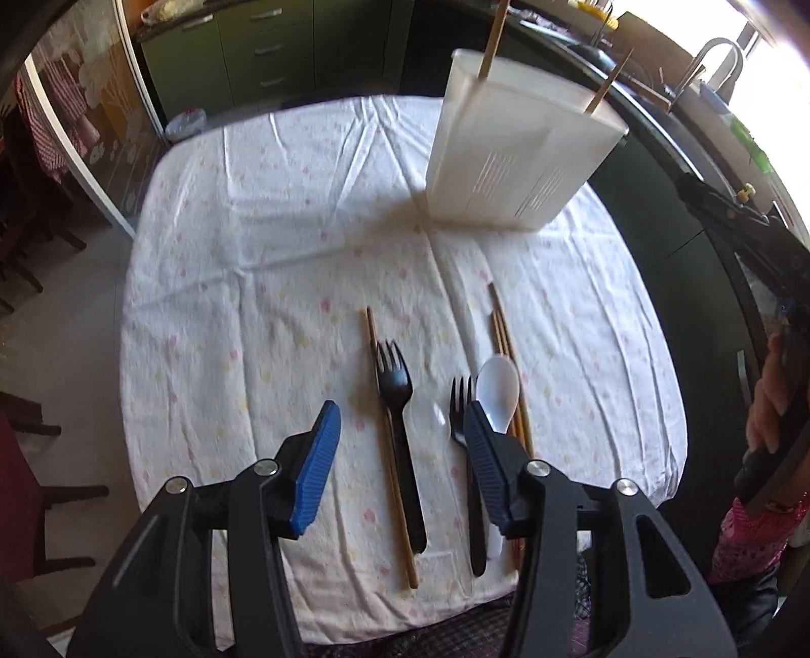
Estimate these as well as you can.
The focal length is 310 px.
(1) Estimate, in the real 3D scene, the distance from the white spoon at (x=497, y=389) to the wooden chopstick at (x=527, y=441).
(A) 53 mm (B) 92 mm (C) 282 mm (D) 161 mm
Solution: (A)
